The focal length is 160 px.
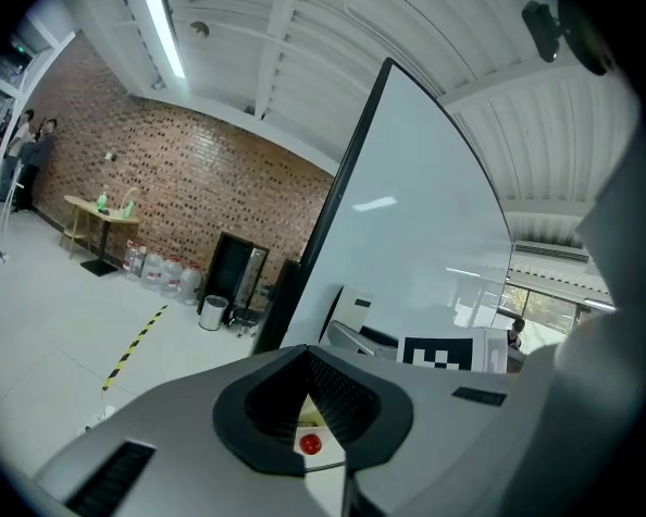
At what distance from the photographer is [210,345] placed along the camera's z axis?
4.394ft

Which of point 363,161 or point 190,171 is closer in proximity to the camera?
point 363,161

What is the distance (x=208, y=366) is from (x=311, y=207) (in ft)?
7.675

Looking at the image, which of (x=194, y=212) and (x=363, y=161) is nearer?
(x=363, y=161)

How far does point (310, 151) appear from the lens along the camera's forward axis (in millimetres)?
2286

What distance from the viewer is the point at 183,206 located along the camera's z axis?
1.698 meters

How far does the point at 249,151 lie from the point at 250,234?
1178 mm

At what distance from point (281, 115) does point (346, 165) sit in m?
2.746

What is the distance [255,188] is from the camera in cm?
205.9

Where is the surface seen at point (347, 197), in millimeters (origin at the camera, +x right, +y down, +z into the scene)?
(40, -98, 256)

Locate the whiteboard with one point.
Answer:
(422,237)

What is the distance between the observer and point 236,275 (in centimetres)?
188.6

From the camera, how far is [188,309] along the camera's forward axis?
1628 millimetres

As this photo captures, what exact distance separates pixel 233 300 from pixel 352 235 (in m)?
2.058

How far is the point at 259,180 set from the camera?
2.063 metres

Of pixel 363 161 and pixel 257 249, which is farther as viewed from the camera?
pixel 257 249

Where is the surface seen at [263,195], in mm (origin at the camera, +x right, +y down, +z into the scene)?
(-813, -882, 2124)

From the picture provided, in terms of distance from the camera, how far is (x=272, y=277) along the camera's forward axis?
2341mm
